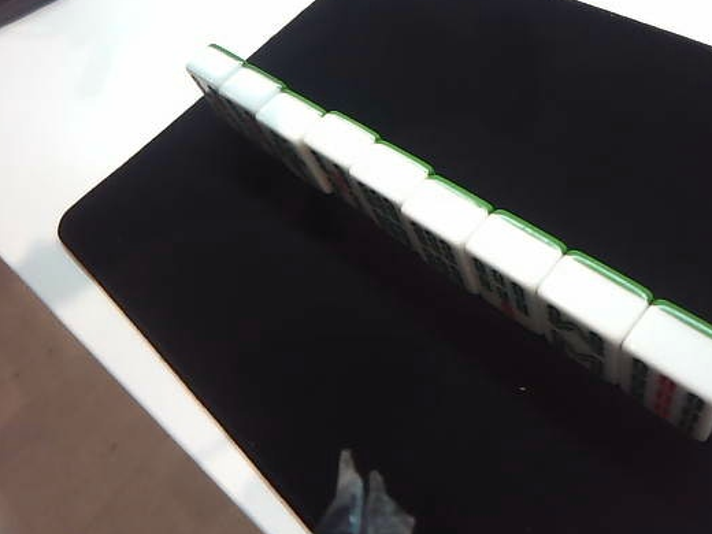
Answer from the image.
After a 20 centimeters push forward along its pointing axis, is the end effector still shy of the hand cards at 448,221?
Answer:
No
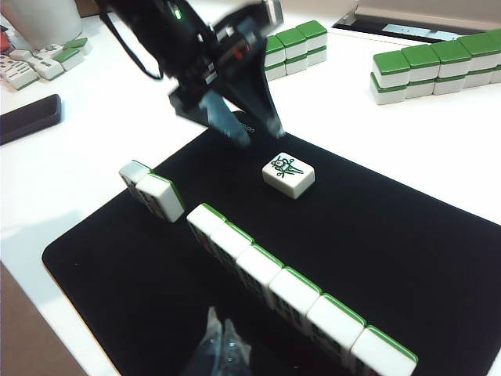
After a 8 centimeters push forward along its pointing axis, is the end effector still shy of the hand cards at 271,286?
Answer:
Yes
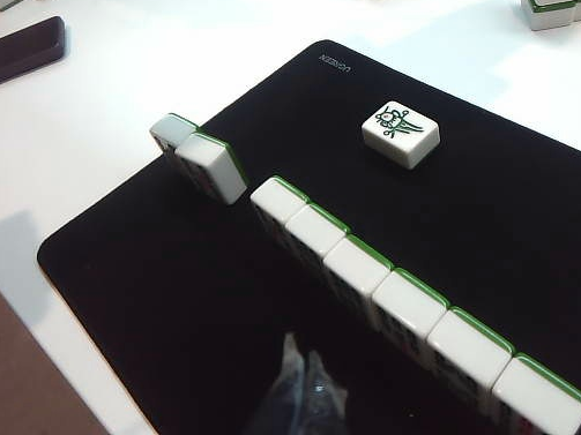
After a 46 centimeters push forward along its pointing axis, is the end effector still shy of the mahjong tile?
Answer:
No
